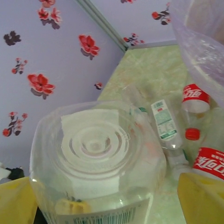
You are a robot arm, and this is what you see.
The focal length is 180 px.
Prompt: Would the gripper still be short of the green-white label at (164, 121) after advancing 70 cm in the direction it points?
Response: no

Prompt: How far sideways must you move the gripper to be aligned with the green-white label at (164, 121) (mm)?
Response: About 144 mm to the right, I think.

